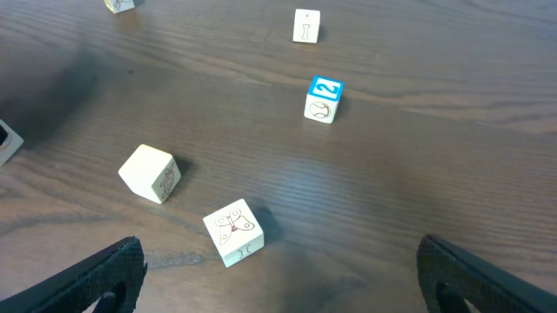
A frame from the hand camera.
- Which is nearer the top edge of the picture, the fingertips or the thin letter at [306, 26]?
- the thin letter at [306, 26]
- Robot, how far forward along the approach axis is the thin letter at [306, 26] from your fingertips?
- 0.306 meters
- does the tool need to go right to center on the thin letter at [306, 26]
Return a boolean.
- true
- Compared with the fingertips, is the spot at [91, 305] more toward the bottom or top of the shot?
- bottom
